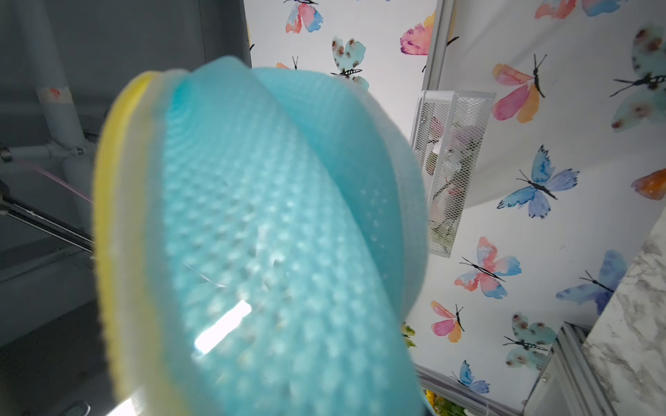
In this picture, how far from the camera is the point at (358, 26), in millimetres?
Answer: ~550mm
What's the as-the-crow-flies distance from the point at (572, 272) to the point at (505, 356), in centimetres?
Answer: ~26.2cm
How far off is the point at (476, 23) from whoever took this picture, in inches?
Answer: ~17.8in
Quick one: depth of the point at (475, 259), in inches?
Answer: ~22.9in
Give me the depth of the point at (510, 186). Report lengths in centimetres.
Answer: ~50.8cm
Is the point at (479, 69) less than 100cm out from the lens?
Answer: yes
